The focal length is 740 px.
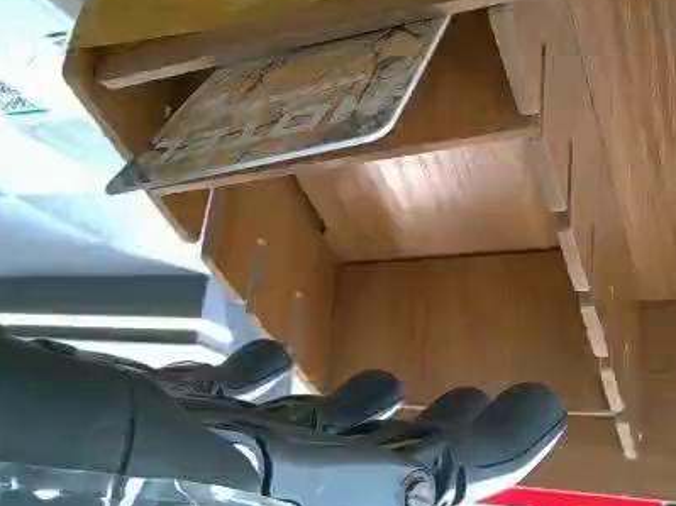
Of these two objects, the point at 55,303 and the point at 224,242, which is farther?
the point at 55,303

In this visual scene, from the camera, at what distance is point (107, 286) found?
3402 mm

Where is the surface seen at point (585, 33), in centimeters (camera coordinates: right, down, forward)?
(5.9, -5.2, 17.0)

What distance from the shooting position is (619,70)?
0.17 m

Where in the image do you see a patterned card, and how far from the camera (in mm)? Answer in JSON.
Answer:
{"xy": [282, 109], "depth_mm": 124}

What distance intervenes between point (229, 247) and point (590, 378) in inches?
4.37

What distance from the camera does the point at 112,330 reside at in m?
3.32

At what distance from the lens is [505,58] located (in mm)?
130

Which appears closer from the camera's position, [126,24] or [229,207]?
[126,24]

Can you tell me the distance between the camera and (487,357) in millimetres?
227

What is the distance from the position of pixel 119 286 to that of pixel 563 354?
10.981ft

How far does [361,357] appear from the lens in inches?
9.83

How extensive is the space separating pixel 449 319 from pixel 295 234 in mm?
58

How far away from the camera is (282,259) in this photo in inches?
9.36

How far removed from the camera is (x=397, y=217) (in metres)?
0.24

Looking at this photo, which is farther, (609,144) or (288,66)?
(609,144)

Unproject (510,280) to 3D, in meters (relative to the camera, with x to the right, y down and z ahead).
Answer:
(0.055, 0.009, 0.232)
